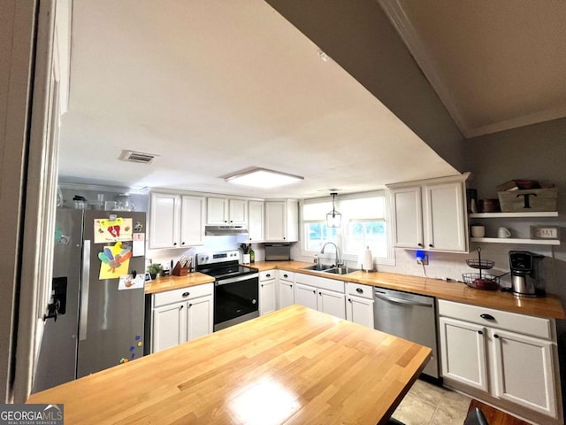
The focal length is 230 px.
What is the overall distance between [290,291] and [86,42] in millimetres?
3651

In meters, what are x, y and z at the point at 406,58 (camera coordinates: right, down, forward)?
(0.67, -0.83, 1.26)

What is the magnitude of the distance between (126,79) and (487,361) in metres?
3.20

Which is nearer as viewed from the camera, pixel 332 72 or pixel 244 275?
pixel 332 72

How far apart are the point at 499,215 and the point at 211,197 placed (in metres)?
3.50

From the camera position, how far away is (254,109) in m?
1.04

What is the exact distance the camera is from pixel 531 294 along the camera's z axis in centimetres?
210

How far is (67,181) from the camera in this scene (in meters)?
2.68

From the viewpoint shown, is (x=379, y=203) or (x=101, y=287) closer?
(x=101, y=287)

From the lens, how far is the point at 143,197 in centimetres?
324

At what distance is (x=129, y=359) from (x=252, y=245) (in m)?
2.51

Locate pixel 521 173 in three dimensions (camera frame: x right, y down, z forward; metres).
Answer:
(2.42, -0.40, 2.35)

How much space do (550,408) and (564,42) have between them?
2550mm

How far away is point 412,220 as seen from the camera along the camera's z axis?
2768mm

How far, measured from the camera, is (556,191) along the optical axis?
2012 mm

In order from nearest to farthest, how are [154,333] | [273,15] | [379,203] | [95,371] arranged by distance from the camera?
[273,15], [95,371], [154,333], [379,203]

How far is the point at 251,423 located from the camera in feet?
2.85

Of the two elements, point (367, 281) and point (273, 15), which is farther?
point (367, 281)

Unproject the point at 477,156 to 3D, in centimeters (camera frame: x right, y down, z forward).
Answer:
(218, -63, 260)

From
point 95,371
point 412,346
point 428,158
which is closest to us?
point 412,346

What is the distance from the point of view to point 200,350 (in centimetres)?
137

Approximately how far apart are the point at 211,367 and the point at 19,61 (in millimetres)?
1335

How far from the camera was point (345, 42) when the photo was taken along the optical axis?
2.50ft
